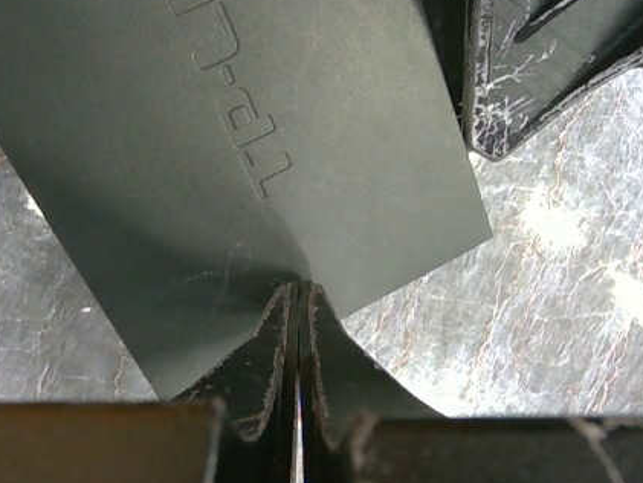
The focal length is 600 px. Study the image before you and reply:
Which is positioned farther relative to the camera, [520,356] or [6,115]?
[520,356]

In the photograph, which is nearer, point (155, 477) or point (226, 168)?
point (155, 477)

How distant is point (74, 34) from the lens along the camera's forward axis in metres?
0.119

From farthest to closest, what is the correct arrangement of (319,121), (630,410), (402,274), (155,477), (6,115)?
(630,410), (402,274), (319,121), (6,115), (155,477)

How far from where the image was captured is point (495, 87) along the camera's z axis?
0.142m

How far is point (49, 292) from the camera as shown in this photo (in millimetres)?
159

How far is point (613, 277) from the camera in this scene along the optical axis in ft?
0.723

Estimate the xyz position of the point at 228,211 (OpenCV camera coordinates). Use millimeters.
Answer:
(-22, -7, 142)

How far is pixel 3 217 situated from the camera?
0.490 feet

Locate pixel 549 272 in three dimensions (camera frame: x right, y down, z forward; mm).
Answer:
(79, 11, 210)

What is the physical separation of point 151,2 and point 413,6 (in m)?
0.060

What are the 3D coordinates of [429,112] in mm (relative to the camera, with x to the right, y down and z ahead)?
(27, -32, 150)

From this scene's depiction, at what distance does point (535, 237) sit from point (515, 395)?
61 mm

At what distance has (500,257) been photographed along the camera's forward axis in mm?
202

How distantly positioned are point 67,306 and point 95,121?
6.0 centimetres

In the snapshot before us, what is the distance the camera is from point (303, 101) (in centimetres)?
13.9

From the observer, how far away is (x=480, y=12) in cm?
12.8

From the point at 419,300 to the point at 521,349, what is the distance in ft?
0.162

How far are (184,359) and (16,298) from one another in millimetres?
49

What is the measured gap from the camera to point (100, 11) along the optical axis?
0.391 ft

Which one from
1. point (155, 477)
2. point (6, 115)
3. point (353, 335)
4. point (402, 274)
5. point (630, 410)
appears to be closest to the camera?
point (155, 477)

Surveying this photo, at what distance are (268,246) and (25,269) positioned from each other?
6.5 centimetres

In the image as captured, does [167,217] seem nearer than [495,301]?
Yes
